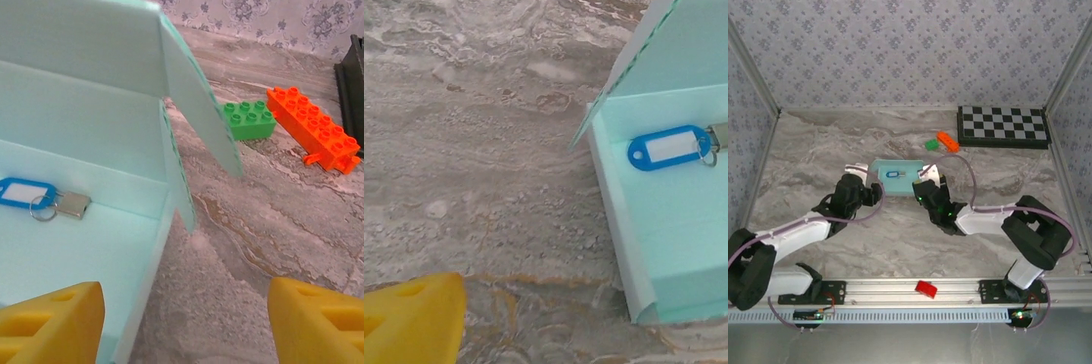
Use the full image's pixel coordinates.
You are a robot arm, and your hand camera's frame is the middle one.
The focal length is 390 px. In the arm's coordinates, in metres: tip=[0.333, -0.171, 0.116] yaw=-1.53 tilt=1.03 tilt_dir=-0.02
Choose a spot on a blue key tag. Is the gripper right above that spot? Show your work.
Blue key tag: pixel (670, 149)
Going straight down, the gripper lands at: (579, 345)
Error right in the image ≈ 0.051 m
Error up in the image ≈ 0.102 m
Image right, in the arm's axes = (cos(yaw), sin(yaw)) = (cos(-1.53), sin(-1.53)) = (0.041, -0.999)
Image up, in the arm's axes = (-sin(yaw), cos(yaw)) = (0.999, 0.041)
Move = error right · image right + error up · image up = 0.051 · (0.041, -0.999) + 0.102 · (0.999, 0.041) = (0.104, -0.047) m
Goal = tip + move = (0.333, -0.171) + (0.104, -0.047) = (0.437, -0.218) m
Distance to move = √(0.104² + (-0.047)²) = 0.114 m
Lined up (within 0.02 m)? 0.114 ≥ 0.02, so no
